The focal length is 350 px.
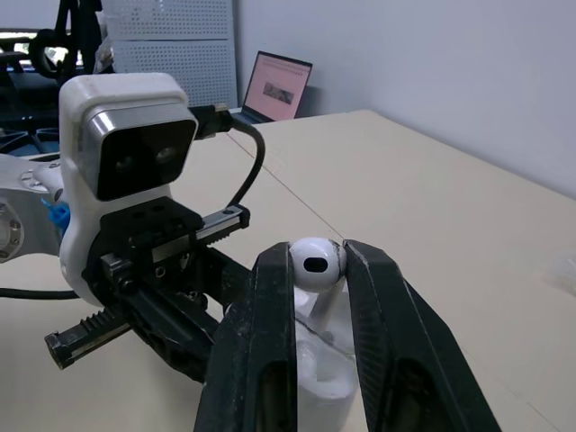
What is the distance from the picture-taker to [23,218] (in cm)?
19.5

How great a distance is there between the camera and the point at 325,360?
0.109 m

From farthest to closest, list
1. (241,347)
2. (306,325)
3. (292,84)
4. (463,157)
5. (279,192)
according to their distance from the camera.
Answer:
(292,84) → (463,157) → (279,192) → (306,325) → (241,347)

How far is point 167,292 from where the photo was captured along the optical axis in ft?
0.471

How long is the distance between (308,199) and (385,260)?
0.431 m

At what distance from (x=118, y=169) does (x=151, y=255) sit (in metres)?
0.039

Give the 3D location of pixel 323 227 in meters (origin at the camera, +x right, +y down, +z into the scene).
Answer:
(0.044, 0.013, 0.453)

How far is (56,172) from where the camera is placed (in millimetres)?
197

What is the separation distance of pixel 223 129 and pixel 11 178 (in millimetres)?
127

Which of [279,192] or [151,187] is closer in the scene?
[151,187]

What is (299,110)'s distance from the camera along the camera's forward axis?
1160 millimetres

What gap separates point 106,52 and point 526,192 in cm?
138.5

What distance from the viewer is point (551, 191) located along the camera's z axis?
585 millimetres

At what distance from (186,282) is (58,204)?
78mm

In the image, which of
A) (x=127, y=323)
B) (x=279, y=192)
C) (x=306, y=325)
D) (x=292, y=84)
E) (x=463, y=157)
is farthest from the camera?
(x=292, y=84)

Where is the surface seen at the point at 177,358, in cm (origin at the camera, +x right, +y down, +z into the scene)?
(-3.9, 4.9, 12.1)

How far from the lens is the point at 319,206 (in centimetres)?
49.7

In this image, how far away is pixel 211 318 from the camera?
0.130 meters

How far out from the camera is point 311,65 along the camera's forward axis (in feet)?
3.340

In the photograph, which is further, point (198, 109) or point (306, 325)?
point (198, 109)

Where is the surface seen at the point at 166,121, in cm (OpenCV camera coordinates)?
(-4.8, -3.7, 13.5)

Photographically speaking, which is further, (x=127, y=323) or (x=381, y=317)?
(x=127, y=323)

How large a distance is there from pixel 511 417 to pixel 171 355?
0.265 m
